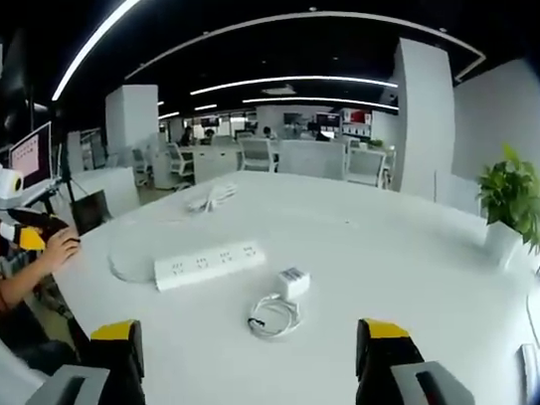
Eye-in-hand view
<question>If a cursor moved straight across the picture from left to right, would it pass the charger before the white power strip?</question>
<answer>no</answer>
<question>With the camera turned upside down around its lens axis, which side of the white power strip would the charger be on, right or left?</question>
<answer>left</answer>
